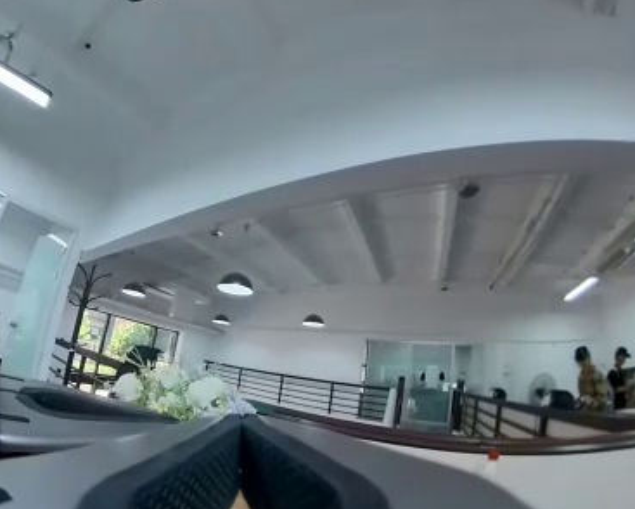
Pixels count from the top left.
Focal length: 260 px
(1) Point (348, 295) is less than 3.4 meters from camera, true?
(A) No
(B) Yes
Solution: A
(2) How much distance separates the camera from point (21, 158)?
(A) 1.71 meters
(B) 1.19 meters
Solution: A
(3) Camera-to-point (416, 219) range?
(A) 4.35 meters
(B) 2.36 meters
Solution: A
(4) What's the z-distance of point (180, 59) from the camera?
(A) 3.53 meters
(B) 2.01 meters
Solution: B
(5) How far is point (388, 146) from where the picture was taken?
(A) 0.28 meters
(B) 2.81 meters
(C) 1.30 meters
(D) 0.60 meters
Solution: C
